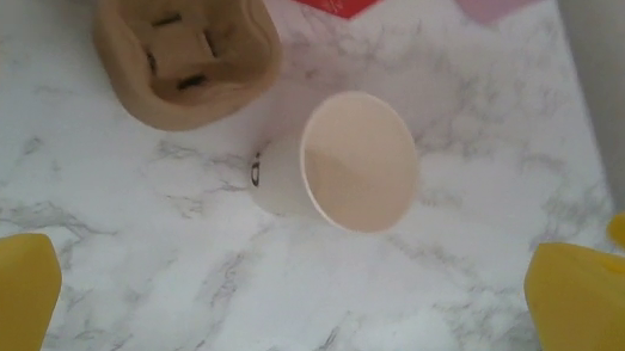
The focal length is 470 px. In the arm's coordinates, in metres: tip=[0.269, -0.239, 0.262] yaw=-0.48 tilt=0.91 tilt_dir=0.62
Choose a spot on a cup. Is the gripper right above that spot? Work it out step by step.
Cup: at (344, 170)
Spot straight below the gripper: (103, 247)
Offset right in the picture ≈ 0.162 m
Offset up in the picture ≈ 0.059 m
Picture right, in the arm's axes = (cos(yaw), sin(yaw)) = (cos(-0.48), sin(-0.48)) = (0.887, -0.462)
Picture up, in the arm's axes = (-sin(yaw), cos(yaw)) = (0.462, 0.887)
Move = offset right × picture right + offset up × picture up = 0.162 × (0.887, -0.462) + 0.059 × (0.462, 0.887) = (0.171, -0.023) m
Goal = tip + move = (0.269, -0.239) + (0.171, -0.023) = (0.440, -0.262) m
Length of the move = √(0.171² + (-0.023)²) = 0.173 m
Lined up (within 0.02 m)? 0.173 ≥ 0.02, so no
